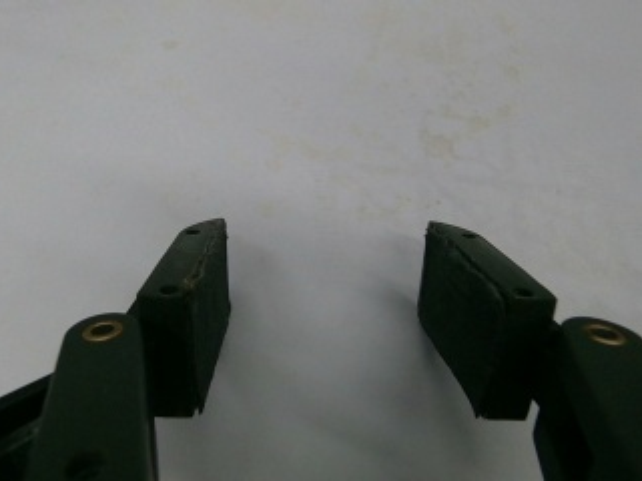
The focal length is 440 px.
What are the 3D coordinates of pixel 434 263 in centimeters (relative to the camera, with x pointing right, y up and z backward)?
(2.4, -0.5, -9.5)

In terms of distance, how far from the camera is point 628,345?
0.066 meters

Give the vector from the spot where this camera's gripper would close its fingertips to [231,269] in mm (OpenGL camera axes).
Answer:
(-26, -2, -7)

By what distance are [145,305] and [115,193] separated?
0.244 ft

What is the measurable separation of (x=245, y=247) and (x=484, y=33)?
140mm

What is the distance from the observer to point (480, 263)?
8.0 centimetres

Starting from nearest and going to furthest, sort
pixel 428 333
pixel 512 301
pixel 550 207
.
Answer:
1. pixel 512 301
2. pixel 428 333
3. pixel 550 207

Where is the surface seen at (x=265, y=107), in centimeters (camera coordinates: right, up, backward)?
(-2.0, 4.7, -15.2)

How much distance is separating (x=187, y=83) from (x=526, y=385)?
14.0cm

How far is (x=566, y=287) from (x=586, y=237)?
2.1 centimetres

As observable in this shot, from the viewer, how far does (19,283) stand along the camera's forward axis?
0.110 metres

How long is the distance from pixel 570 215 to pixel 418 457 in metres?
0.090

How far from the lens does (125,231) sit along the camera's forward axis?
0.398 ft

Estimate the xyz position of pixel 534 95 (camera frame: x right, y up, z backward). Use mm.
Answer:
(80, 55, -169)

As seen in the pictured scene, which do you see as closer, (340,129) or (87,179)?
(87,179)

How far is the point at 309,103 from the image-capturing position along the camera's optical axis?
6.09 inches

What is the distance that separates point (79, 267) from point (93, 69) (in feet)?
0.266

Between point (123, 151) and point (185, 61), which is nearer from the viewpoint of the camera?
point (123, 151)

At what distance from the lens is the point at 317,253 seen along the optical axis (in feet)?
0.411

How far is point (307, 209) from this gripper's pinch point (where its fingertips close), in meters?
0.026

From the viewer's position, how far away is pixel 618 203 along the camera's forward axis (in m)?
0.147

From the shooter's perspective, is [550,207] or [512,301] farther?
[550,207]

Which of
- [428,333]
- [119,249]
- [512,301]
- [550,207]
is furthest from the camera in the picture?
[550,207]

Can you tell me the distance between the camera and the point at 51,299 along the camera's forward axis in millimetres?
109

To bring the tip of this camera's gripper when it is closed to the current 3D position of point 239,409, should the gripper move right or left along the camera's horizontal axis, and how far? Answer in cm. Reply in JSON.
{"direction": "left", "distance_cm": 2.0}

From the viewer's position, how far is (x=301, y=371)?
0.355 feet

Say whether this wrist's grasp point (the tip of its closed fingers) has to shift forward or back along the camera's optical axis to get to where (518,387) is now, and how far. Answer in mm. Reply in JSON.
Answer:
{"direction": "back", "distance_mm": 38}
